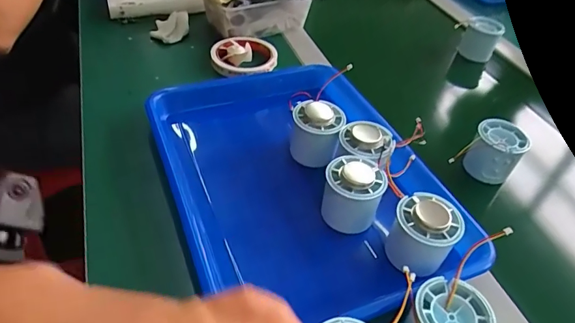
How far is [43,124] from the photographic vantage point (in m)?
0.85

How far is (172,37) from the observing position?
63.0 centimetres

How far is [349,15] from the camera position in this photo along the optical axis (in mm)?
1617

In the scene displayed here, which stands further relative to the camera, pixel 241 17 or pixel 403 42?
pixel 403 42

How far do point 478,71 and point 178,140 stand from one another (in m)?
0.50

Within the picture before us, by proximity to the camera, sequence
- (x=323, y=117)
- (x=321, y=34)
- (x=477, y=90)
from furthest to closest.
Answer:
(x=321, y=34), (x=477, y=90), (x=323, y=117)

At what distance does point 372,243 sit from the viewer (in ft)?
1.44

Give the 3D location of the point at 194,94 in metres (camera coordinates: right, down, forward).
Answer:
(-0.108, -0.078, 0.495)

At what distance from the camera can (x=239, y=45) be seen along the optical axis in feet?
1.96

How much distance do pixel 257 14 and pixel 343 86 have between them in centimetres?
21.6

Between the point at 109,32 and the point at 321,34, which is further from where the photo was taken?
the point at 321,34

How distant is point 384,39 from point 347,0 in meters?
0.26

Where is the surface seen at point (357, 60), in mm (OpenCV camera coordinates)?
(297, -426, 1798)

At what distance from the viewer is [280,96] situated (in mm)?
527

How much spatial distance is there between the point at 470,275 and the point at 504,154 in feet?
0.52

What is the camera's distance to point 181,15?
653 millimetres

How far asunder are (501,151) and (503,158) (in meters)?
0.01

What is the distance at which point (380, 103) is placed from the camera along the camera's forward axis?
192.8 centimetres

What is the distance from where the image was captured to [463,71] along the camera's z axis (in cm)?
70.6

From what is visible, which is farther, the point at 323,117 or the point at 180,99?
the point at 180,99

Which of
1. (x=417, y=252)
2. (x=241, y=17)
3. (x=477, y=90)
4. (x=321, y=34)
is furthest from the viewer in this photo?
(x=321, y=34)

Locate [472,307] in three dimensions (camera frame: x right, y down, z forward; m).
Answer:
(0.135, 0.107, 0.310)

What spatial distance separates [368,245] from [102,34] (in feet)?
1.72
